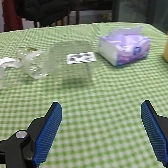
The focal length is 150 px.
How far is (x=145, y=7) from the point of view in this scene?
199.3cm

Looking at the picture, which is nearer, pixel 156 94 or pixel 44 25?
pixel 156 94

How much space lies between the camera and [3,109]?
292 mm

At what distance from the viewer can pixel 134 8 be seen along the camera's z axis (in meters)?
1.99

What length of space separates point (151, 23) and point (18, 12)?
200.1 cm

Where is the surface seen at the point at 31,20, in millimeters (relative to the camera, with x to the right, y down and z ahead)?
(-387, -440, 992)

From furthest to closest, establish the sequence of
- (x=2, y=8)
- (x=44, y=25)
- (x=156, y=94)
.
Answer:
(x=2, y=8), (x=44, y=25), (x=156, y=94)

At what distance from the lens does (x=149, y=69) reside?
394 millimetres

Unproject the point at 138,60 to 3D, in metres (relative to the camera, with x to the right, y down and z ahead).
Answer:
(0.163, -0.069, 0.434)

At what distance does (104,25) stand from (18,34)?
1.283ft

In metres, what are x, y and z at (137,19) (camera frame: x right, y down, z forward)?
(0.817, -0.984, 2.117)

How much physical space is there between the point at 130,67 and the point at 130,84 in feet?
0.25

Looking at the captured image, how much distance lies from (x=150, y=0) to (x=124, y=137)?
2318 mm

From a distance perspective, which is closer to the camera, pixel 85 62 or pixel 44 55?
pixel 85 62

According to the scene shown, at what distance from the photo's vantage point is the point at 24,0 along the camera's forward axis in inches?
35.70

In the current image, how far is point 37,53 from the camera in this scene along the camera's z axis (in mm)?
347

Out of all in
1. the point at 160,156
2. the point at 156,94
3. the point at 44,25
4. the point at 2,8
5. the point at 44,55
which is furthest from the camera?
the point at 2,8

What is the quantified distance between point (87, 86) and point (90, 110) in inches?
2.91

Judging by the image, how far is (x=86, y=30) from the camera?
0.62m

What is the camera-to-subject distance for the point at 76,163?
0.21 meters

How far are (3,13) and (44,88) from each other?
1.64 m

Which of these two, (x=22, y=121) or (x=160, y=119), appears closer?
(x=160, y=119)

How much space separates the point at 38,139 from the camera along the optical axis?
0.259 ft
